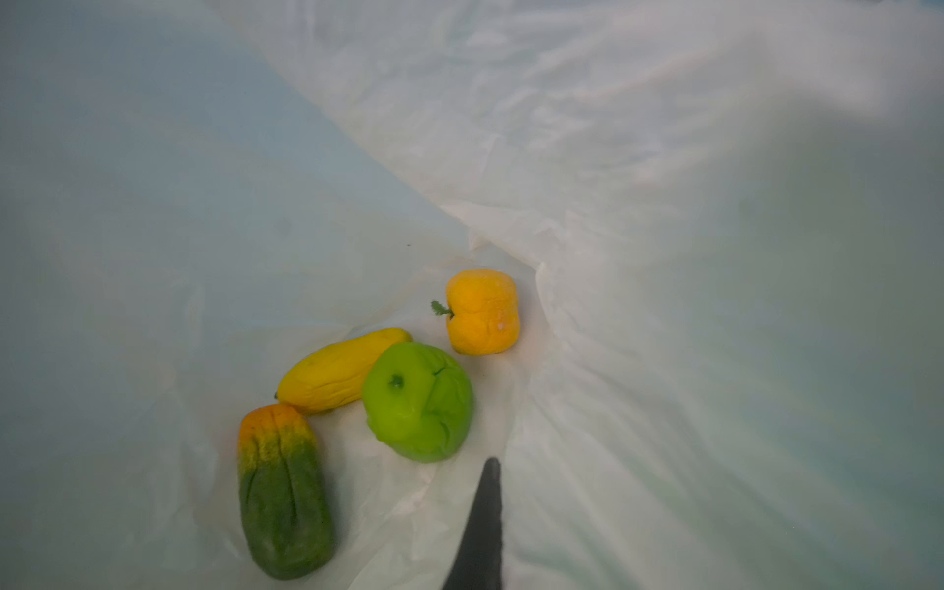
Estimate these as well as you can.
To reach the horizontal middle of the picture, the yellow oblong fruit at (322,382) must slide right.
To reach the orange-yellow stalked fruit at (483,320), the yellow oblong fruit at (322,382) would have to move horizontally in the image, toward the right.
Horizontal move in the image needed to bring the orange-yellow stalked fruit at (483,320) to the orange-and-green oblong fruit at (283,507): left.
